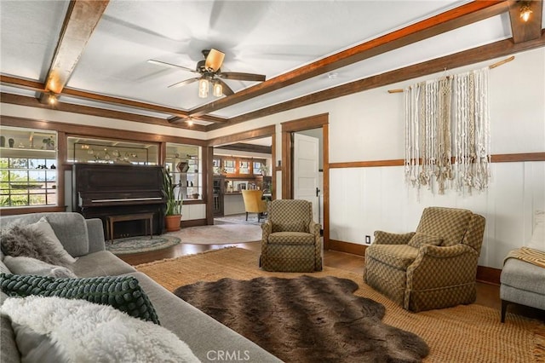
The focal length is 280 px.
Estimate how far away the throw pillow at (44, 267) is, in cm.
138.8
